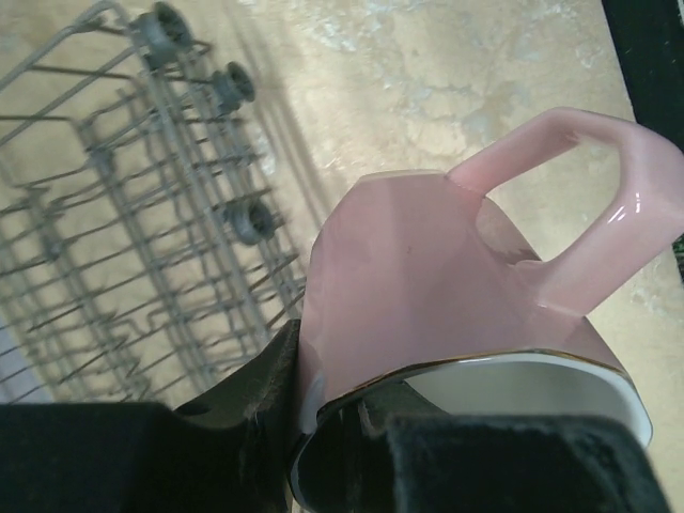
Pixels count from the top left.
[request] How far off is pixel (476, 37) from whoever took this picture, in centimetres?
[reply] Around 26.6 centimetres.
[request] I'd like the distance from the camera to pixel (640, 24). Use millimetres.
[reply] Looks like 239 millimetres.
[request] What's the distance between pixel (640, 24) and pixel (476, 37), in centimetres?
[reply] That's roughly 9.2 centimetres.
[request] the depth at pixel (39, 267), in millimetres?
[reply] 466 millimetres or so.
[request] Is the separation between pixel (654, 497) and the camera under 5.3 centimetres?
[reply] Yes.
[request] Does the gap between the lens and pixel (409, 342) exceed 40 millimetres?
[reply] Yes.
